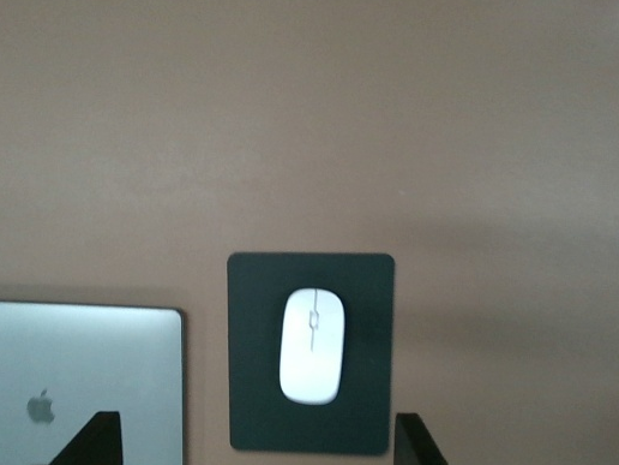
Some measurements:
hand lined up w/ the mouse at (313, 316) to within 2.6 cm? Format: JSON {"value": false}
